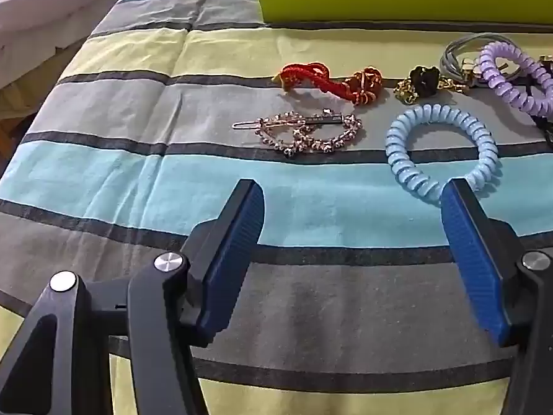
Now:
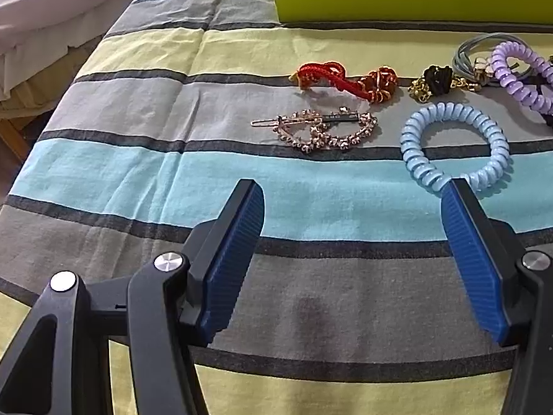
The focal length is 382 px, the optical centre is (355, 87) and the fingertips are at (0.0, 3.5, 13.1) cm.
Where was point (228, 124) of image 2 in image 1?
[209, 127]
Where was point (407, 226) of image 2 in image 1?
[391, 232]
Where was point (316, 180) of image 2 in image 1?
[298, 185]
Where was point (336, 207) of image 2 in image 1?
[319, 212]
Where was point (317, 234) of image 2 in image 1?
[299, 240]
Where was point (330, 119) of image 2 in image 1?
[314, 121]
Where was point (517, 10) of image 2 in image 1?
[507, 9]
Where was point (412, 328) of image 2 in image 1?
[397, 338]
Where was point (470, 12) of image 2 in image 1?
[458, 11]
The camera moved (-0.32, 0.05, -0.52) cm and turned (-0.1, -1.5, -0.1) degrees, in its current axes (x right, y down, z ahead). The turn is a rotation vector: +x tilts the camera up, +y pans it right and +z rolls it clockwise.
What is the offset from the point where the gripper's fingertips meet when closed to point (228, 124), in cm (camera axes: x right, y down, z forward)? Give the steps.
In image 1: (209, 127)
Lens distortion: small
With the camera's turn undone = (209, 127) rotated by (0.1, 1.5, 0.1) degrees = (220, 126)
Parallax in x = 220 - 228 = -8 px, too small to triangulate
Estimated depth ≈ 19.4 cm
Right of the camera ≈ -6.8 cm
Down from the camera ≈ 2.0 cm
From the fingertips = (right, down, depth) - fingertips = (-6.8, 2.0, 19.4) - (0.0, 3.5, 13.1) = (-6.8, -1.5, 6.3) cm
Between the fingers? no
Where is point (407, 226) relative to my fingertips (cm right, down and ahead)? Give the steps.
In image 1: (391, 232)
Lens distortion: small
With the camera's turn undone = (391, 232) rotated by (0.1, 1.5, 0.1) degrees = (401, 232)
Parallax in x = 401 - 407 = -6 px, too small to triangulate
Estimated depth ≈ 15.2 cm
Right of the camera ≈ 2.2 cm
Down from the camera ≈ 5.8 cm
From the fingertips = (right, down, depth) - fingertips = (2.2, 5.8, 15.2) - (0.0, 3.5, 13.1) = (2.2, 2.3, 2.1) cm
Between the fingers? no
